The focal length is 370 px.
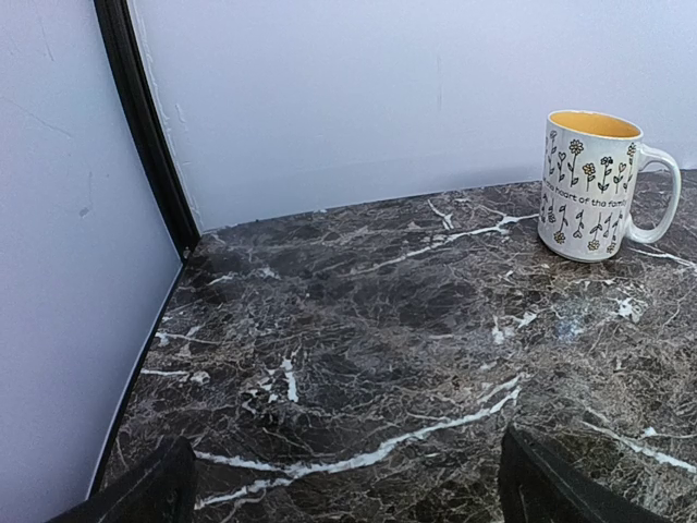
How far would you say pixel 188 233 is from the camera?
1.552ft

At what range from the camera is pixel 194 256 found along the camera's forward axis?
410 mm

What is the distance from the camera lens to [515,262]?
0.308 metres

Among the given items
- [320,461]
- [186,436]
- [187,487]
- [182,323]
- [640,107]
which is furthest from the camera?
[640,107]

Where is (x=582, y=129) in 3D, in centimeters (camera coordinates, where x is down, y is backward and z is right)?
(-12.5, -28.4, 22.7)

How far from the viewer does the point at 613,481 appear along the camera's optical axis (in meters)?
0.140

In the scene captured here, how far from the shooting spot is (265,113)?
41.3cm

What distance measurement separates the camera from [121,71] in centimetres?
34.6

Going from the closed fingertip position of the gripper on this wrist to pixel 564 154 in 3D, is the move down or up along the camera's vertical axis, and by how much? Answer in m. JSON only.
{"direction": "up", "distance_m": 0.140}

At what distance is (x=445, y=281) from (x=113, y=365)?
1.029ft

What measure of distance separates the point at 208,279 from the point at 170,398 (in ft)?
0.485

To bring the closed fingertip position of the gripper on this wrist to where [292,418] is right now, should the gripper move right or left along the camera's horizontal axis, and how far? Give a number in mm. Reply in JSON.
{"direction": "left", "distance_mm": 32}

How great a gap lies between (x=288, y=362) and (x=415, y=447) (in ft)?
0.362

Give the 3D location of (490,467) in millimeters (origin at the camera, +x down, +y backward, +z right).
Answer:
(110, -169, 81)

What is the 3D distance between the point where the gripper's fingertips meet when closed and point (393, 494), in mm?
105

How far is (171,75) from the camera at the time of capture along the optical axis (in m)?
0.379

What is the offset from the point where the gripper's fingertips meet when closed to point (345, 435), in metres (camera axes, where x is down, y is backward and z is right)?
(0.047, -0.112, 0.001)

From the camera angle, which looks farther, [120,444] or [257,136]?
[257,136]

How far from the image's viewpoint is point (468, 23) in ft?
1.170

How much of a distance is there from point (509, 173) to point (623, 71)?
24.4 cm

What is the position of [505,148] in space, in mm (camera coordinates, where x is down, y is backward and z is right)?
(-149, -442, 218)

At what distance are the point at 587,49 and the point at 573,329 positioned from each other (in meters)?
0.387

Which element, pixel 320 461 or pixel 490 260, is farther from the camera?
pixel 490 260

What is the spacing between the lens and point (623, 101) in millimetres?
396

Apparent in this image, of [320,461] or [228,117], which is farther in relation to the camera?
[228,117]

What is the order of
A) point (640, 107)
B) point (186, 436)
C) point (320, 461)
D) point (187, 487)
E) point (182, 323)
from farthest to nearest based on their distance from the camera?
1. point (640, 107)
2. point (182, 323)
3. point (186, 436)
4. point (320, 461)
5. point (187, 487)

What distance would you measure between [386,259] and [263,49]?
273 millimetres
